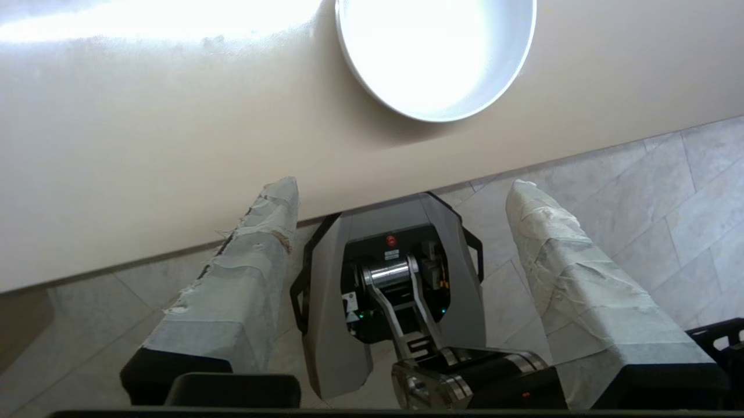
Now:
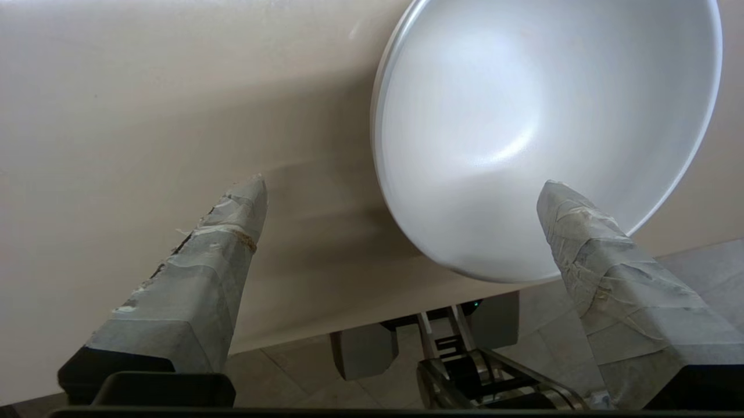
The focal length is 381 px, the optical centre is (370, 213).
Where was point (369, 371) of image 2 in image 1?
[345, 389]
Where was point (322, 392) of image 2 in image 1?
out of view
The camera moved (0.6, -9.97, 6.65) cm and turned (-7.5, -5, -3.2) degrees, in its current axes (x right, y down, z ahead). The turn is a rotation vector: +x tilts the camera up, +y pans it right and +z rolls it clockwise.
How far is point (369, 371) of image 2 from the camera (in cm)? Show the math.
Match in image 1: (345, 389)
Lens distortion: small
Without the rotation = (345, 389) rotated by (7.5, 5, 3.2) degrees = (371, 331)
Shift in y = 331 - 371 = -40 px
Pixels from centre = 331 - 213 = 118 px
Depth = (focal length · move down - pixels from centre · move ahead) / shift = (381 · (-9.97) - 118 · 6.65) / (-40) = (-3798.57 - 784.7) / (-40) = -4583.27 / (-40) = 114.6 cm
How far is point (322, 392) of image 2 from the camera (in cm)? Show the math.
Match in image 1: out of view, so can't triangulate
Depth ≈ 149.9 cm
